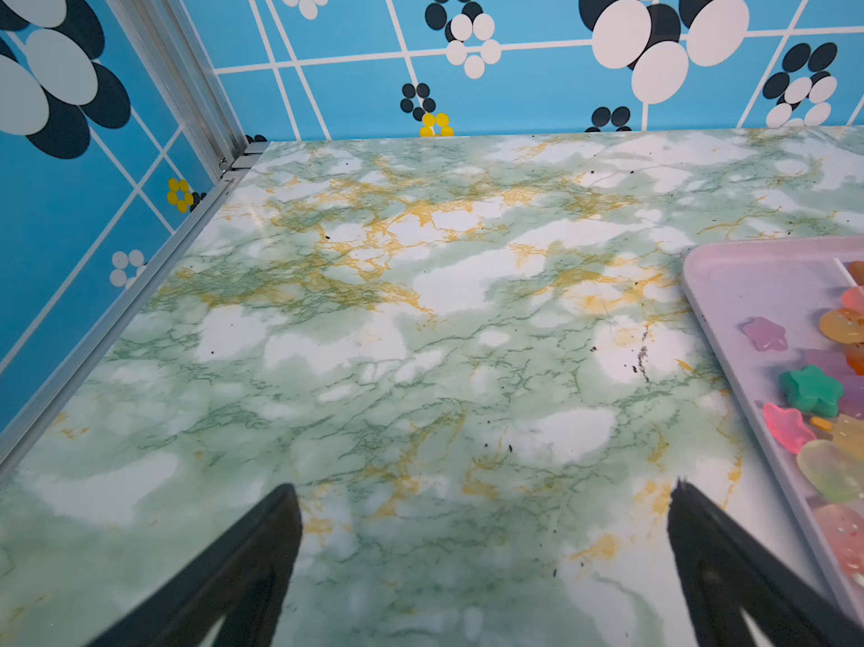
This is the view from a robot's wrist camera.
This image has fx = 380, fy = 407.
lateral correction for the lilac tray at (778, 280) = Right.
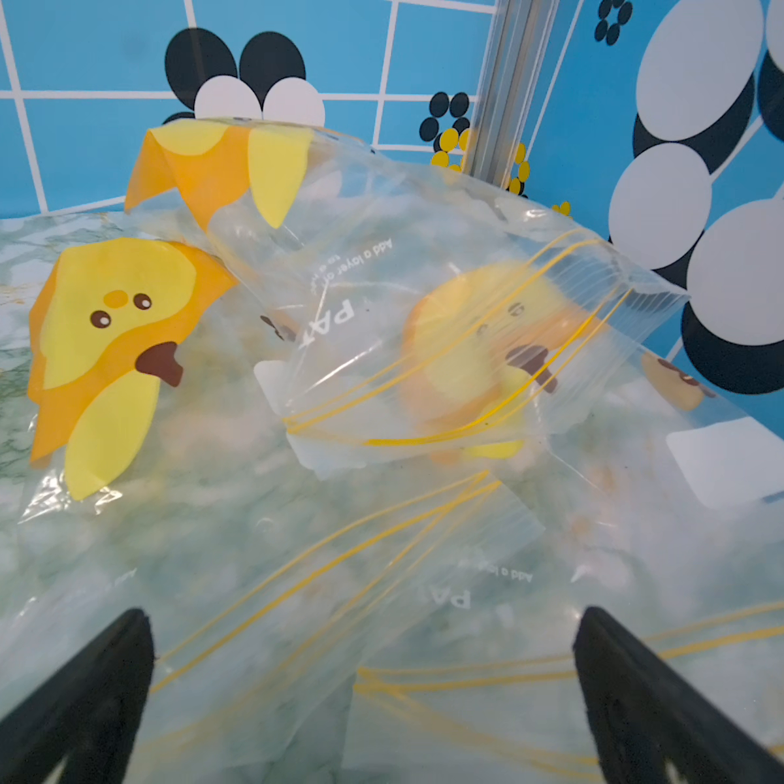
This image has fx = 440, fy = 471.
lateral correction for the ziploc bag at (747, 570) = Right.
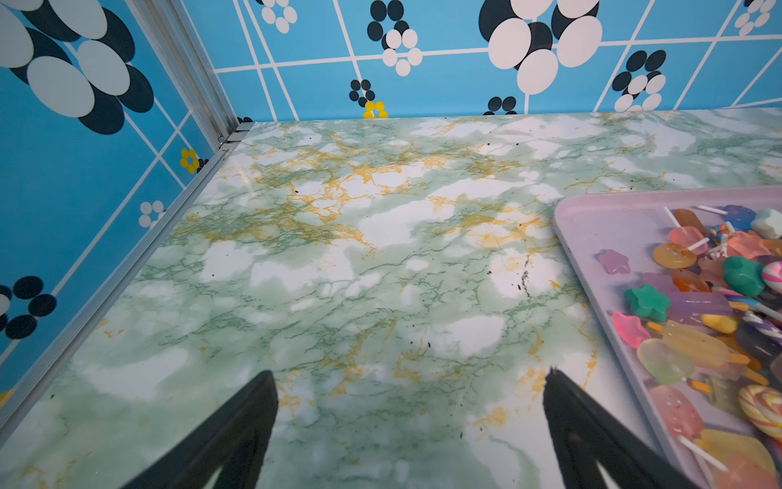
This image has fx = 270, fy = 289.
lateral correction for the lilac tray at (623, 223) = Right.
